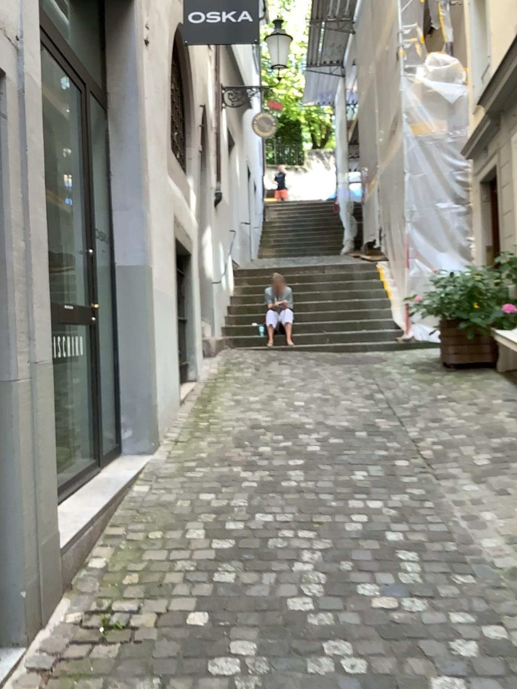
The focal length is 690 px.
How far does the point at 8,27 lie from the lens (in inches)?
92.3

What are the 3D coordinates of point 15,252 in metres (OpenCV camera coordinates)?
(-0.83, -0.32, 2.39)

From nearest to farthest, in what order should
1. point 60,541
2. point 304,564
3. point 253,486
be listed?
1. point 60,541
2. point 304,564
3. point 253,486

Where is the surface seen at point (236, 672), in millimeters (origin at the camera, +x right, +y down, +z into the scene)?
(-66, 1021, 2182)

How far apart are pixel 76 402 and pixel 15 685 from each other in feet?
7.21

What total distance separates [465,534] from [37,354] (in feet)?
6.74

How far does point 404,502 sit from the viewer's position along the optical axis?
362 centimetres

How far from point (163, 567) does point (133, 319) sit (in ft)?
7.13

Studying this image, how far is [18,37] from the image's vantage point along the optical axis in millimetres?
2429

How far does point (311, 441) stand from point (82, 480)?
1.71 m

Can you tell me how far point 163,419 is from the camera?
487 cm

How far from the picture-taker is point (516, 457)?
420cm

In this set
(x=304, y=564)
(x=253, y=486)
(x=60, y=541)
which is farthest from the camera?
(x=253, y=486)

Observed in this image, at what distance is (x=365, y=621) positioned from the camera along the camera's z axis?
97.3 inches

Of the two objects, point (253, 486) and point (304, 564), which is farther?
point (253, 486)

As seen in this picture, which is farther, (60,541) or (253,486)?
(253,486)

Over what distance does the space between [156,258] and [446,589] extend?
3.05 meters

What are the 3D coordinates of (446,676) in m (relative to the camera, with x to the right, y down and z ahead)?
(0.58, 1.03, 2.15)

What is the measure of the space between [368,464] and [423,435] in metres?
0.76

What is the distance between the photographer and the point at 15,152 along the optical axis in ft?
7.90

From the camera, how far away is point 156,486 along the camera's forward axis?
400 cm

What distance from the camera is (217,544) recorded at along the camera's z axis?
3156 millimetres
